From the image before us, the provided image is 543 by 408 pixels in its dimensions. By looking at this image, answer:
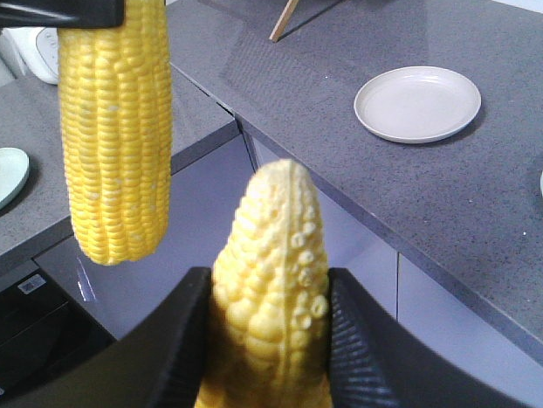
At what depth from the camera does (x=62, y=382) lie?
0.066m

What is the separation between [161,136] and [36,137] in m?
0.922

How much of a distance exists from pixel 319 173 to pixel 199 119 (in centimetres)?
31.6

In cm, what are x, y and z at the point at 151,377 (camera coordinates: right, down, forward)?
(-1.8, 2.7, 6.8)

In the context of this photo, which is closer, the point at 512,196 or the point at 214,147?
the point at 512,196

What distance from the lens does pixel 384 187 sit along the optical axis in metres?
0.660

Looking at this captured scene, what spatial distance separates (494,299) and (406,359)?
509mm

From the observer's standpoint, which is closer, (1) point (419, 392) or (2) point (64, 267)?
(1) point (419, 392)

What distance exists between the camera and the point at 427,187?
0.642 metres

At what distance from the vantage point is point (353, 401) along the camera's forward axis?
0.299ft

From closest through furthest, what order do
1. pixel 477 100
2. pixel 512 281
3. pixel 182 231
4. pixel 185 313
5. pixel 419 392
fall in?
pixel 419 392 < pixel 185 313 < pixel 512 281 < pixel 477 100 < pixel 182 231

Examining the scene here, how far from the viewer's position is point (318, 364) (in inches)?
4.49

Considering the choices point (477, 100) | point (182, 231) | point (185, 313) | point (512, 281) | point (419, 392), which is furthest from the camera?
point (182, 231)

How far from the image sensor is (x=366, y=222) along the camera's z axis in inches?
26.14

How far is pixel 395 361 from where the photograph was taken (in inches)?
2.97

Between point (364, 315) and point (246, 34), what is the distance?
110.2 centimetres

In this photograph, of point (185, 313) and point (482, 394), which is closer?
point (482, 394)

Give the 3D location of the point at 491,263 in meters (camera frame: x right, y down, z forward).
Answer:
(0.273, 0.073, 0.545)

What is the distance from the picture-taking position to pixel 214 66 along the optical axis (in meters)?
1.015

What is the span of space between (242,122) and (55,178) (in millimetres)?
383

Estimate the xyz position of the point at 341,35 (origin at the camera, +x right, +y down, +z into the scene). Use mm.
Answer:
(161, -387, 985)

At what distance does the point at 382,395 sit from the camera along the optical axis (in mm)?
71

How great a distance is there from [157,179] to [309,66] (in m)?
0.781
